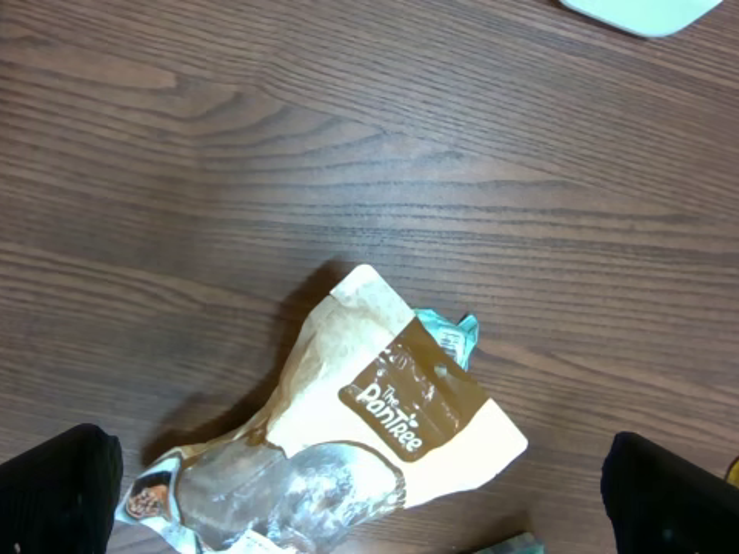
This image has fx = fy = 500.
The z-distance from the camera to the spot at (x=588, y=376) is 38cm.
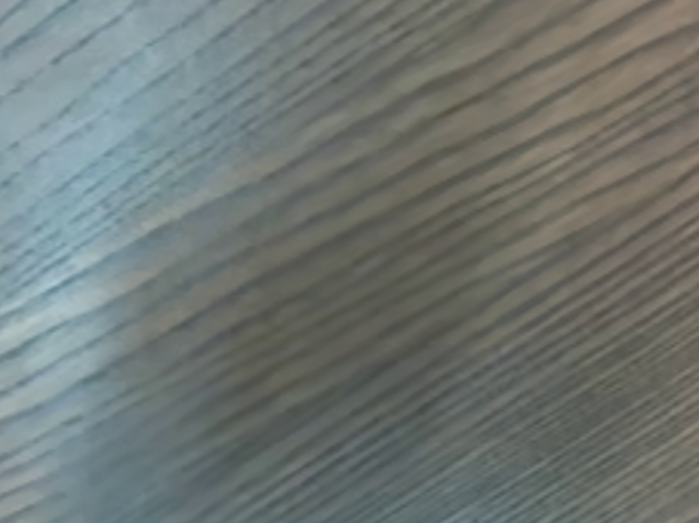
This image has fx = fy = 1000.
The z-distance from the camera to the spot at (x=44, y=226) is 29cm.
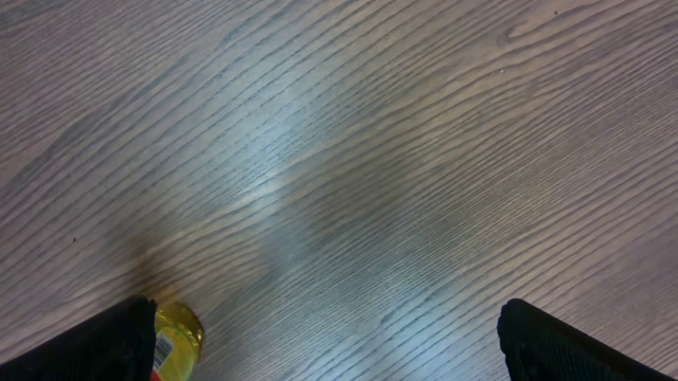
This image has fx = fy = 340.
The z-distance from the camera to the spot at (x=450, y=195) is 31cm.
